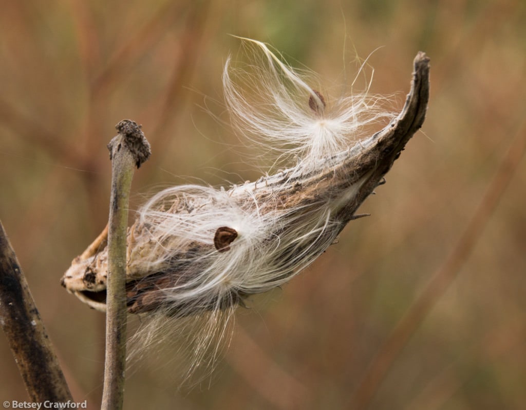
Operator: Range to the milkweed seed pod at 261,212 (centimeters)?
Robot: approx. 17 cm
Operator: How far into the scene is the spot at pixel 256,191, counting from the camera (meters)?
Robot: approx. 0.17 m
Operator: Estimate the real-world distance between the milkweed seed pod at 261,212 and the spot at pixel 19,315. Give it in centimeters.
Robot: approx. 6 cm
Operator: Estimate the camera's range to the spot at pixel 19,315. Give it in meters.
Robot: approx. 0.17 m
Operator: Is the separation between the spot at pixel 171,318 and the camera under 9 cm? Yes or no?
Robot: no
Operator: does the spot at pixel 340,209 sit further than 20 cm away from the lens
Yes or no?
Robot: no
